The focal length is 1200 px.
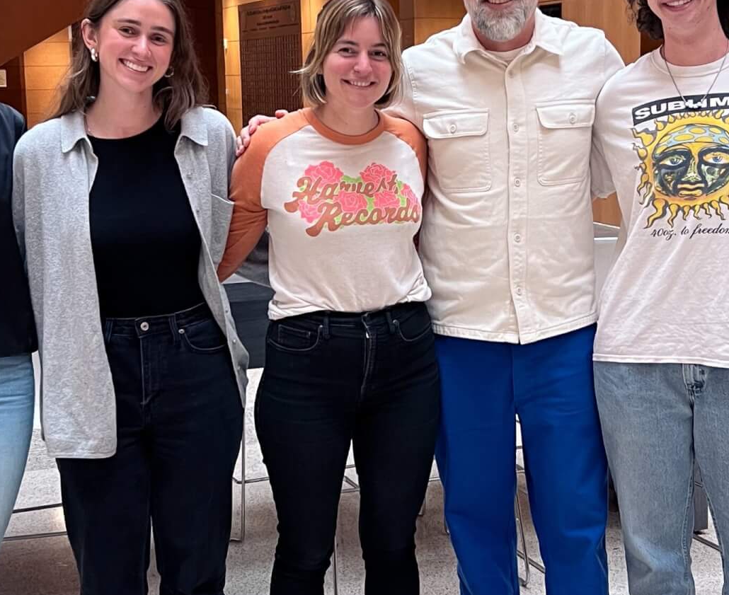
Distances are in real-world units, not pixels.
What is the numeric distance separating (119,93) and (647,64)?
3.46 ft

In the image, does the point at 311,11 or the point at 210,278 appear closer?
the point at 210,278

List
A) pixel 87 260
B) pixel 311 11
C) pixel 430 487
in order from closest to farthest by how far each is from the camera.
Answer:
pixel 87 260, pixel 430 487, pixel 311 11

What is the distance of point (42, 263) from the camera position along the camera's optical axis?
232 cm

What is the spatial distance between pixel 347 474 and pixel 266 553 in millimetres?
840

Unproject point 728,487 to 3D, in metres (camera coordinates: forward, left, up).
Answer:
(2.36, -0.73, -0.38)

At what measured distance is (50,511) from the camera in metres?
4.47

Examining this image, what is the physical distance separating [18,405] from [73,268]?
30 centimetres

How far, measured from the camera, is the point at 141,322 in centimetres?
238

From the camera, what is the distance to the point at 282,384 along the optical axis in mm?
2447

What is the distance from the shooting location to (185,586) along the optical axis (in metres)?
2.49

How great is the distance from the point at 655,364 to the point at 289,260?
77 centimetres

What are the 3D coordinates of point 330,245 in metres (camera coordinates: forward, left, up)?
(2.43, 0.07, 0.10)

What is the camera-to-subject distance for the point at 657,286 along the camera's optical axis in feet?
7.73

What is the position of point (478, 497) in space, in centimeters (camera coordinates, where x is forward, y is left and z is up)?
(259, -25, -44)

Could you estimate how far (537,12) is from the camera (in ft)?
8.42

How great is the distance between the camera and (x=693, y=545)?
398cm

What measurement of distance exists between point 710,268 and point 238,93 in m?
15.6

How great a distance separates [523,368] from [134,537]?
2.88ft

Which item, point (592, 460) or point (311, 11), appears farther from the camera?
point (311, 11)

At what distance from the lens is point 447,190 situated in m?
2.56

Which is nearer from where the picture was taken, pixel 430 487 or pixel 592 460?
pixel 592 460

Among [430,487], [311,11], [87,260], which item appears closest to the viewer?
[87,260]
